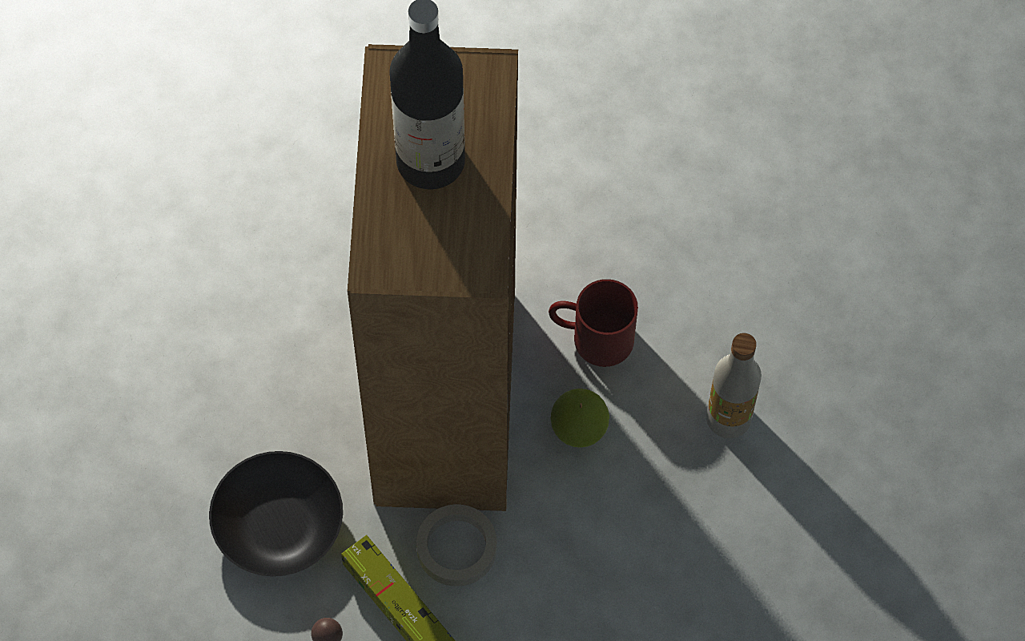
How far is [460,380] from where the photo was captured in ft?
9.46

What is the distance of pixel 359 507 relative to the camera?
10.673 ft

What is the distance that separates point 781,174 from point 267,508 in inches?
33.59

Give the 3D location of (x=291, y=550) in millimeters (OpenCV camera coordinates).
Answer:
(-285, 297, 3223)

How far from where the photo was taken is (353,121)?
3.50 m

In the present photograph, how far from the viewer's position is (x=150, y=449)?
10.784 ft

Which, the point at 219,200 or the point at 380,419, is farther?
the point at 219,200

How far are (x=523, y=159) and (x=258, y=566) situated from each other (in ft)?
2.28

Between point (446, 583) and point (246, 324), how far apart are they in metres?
0.46

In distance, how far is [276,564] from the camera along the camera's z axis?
3206 mm

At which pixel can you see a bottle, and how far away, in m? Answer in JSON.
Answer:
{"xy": [428, 103], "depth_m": 2.574}

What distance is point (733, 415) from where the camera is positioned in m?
3.23

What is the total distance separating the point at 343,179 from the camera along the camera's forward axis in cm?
346.2

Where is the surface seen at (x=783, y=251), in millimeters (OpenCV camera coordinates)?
(370, -94, 3417)

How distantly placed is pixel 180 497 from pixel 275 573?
0.578 feet

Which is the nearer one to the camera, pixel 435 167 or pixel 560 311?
pixel 435 167

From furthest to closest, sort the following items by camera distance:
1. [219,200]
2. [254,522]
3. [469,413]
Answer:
[219,200] → [254,522] → [469,413]

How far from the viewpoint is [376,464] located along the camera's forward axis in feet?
10.24
